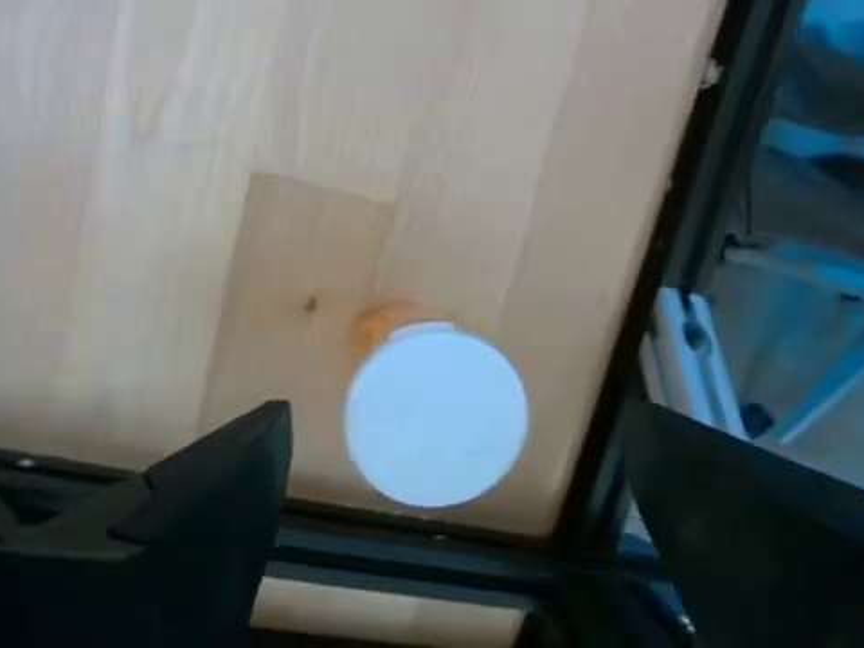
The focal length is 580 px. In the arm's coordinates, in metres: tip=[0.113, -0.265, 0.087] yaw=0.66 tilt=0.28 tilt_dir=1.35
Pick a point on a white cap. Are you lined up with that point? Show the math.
White cap: at (436, 396)
Spot straight below the gripper: (412, 385)
Offset right in the image ~ 0.005 m
Offset up in the image ~ -0.003 m
Image right, in the arm's axes = (cos(yaw), sin(yaw)) = (cos(0.66), sin(0.66)) = (0.790, 0.613)
Image up, in the arm's axes = (-sin(yaw), cos(yaw)) = (-0.613, 0.790)
Move = offset right * image right + offset up * image up = 0.005 * (0.790, 0.613) + (-0.003) * (-0.613, 0.790) = (0.006, 0.001) m
Goal = tip + move = (0.113, -0.265) + (0.006, 0.001) = (0.119, -0.264) m
Distance to move = sqrt(0.006**2 + 0.001**2) = 0.006 m
Lined up (within 0.02 m)? 0.006 < 0.02, so yes
